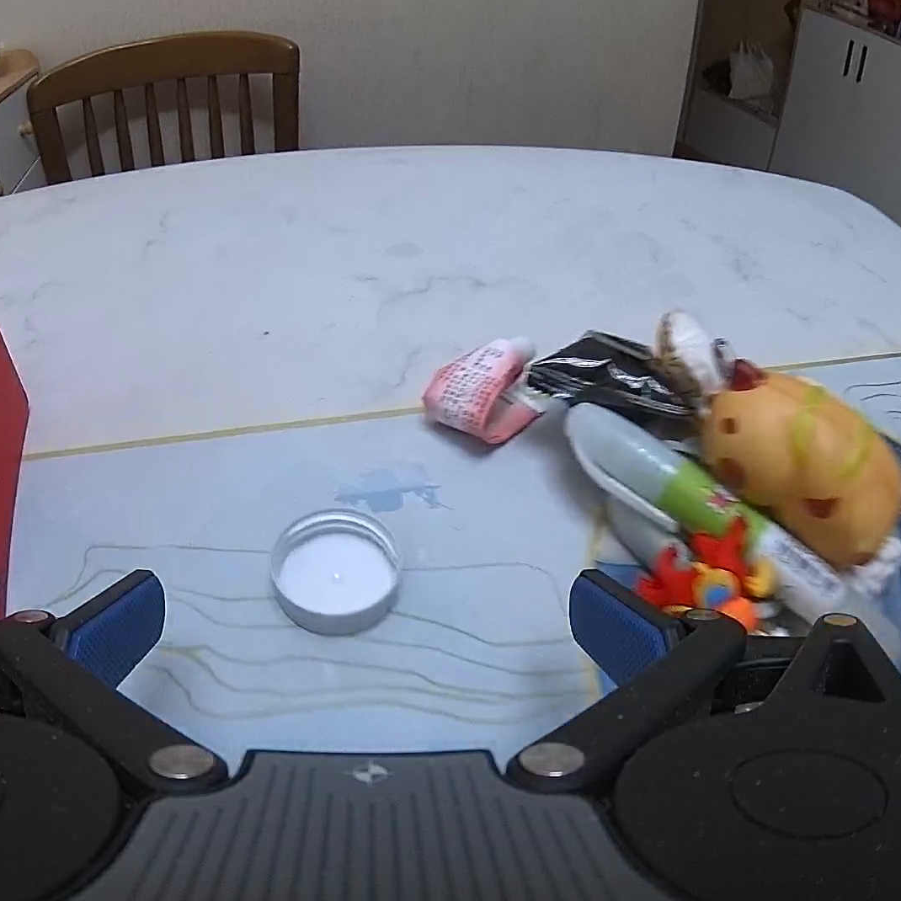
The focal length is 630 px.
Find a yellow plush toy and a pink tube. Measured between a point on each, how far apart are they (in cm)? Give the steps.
Yellow plush toy: pixel (802, 463), depth ≈ 15.1 cm
Pink tube: pixel (480, 389), depth ≈ 22.5 cm
Gap in the image plane ≈ 8.9 cm
Depth gap = 22.5 - 15.1 = 7.4 cm
Distance = √(gap in the image plane² + depth gap²) = √(8.9² + 7.4²) = 11.6 cm
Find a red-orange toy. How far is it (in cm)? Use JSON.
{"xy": [703, 580], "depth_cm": 15.9}
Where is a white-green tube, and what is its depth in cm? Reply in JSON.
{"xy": [685, 495], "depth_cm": 17.8}
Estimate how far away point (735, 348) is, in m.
0.288
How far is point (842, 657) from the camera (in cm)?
7.0
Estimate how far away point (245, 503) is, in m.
0.218
